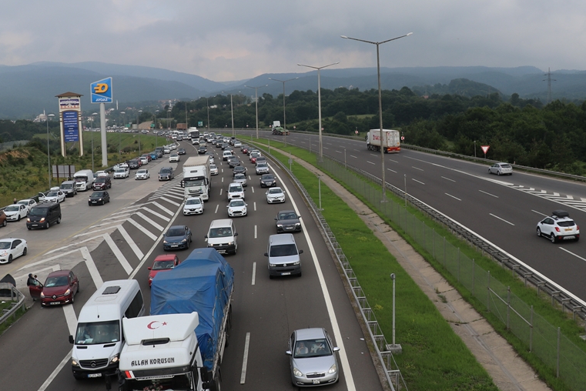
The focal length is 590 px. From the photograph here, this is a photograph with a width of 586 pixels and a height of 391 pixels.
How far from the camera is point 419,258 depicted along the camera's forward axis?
112 feet

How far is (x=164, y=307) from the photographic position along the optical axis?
17353mm

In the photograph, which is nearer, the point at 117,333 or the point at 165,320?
the point at 165,320

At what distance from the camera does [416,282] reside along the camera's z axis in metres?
29.4

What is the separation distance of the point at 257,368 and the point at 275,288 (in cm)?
883

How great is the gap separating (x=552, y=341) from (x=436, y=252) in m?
14.8

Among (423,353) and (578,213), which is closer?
(423,353)

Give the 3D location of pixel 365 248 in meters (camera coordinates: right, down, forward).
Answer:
(4.39, 3.22, 35.25)

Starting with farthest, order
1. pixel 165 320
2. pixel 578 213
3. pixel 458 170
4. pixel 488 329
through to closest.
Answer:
pixel 458 170
pixel 578 213
pixel 488 329
pixel 165 320

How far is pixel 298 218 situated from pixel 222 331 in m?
22.5

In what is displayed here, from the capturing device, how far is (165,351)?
43.7 feet

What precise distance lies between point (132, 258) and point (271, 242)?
9.99 meters

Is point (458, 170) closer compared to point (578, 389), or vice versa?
point (578, 389)

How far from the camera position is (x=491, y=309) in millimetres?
24172

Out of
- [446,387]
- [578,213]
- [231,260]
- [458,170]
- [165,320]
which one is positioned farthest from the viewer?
[458,170]

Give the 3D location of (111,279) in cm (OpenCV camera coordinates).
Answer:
(-928, 427, 3102)

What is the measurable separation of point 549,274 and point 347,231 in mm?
15157

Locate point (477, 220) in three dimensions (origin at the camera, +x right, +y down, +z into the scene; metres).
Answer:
(13.04, 1.77, 40.67)

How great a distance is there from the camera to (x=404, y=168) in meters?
70.5

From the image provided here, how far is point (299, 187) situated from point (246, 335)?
126 feet

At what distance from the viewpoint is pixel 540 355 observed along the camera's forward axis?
63.1 ft

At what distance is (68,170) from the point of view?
75.3 metres

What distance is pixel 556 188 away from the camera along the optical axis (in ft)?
174
